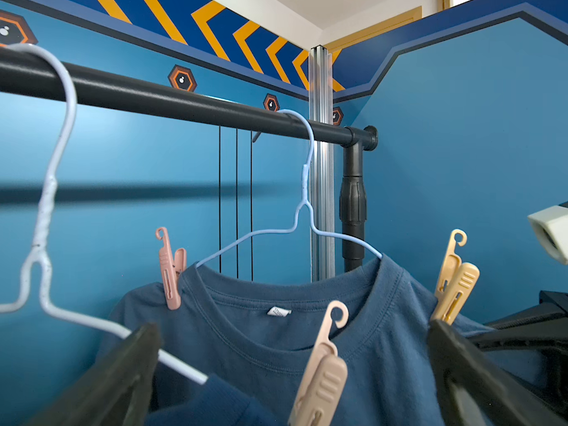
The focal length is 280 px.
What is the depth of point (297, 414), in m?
0.128
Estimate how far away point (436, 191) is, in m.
0.527
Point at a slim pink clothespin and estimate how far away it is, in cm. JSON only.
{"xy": [175, 270], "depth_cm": 28.1}
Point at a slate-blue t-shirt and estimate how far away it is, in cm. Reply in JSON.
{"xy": [221, 332], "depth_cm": 24.9}
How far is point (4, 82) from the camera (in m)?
0.123
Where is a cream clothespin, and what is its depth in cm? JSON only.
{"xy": [324, 378], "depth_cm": 12.7}
